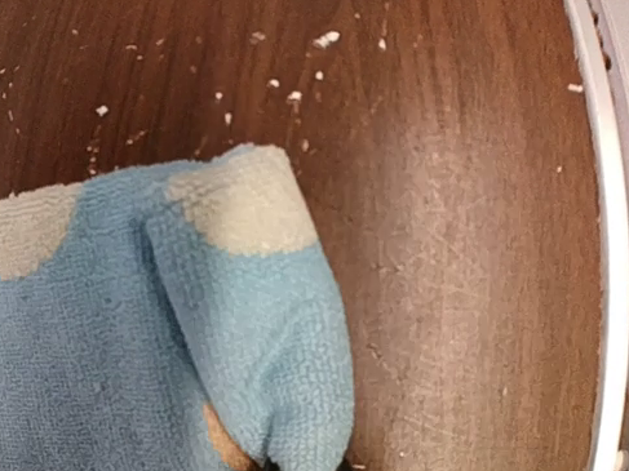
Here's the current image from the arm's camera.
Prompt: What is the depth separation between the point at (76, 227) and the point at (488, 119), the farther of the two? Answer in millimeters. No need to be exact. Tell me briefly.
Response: Around 22mm, I think.

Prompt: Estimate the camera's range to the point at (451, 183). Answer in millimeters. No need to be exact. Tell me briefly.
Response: About 117mm.

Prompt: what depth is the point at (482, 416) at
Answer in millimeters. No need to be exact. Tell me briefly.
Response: Roughly 107mm.

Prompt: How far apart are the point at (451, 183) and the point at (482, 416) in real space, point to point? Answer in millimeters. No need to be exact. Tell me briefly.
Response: ~65mm

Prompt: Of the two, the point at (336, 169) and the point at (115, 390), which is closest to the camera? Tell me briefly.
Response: It's the point at (115, 390).

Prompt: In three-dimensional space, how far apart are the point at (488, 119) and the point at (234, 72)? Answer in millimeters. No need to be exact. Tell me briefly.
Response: I'd say 76mm.

